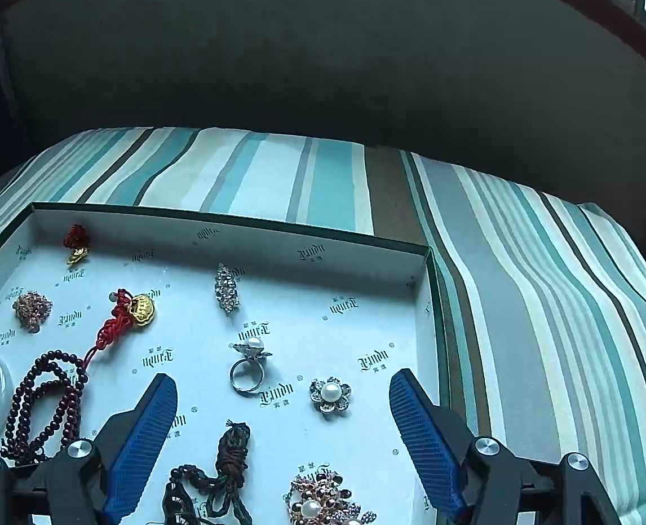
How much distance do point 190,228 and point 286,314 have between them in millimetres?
90

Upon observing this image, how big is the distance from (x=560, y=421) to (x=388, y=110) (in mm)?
592

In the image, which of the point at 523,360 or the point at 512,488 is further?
the point at 523,360

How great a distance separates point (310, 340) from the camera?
198mm

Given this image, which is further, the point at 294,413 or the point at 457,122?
the point at 457,122

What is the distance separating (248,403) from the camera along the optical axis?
0.17 metres

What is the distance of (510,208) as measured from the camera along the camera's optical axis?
1.238 ft

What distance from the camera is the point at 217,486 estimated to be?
0.13 metres

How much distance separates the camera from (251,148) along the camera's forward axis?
369 mm

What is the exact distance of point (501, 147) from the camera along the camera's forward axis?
0.63 m

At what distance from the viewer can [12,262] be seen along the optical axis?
0.664 feet

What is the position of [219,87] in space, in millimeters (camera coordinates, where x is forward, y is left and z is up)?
(595, 192, 349)

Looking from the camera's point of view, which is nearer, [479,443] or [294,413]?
[479,443]

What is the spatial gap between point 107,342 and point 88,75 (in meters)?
0.71

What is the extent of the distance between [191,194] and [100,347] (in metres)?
0.17

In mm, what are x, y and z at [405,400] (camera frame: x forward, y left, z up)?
(105, -28, -44)

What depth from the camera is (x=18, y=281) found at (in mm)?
199

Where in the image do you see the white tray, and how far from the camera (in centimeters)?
(336,272), 23.3 centimeters
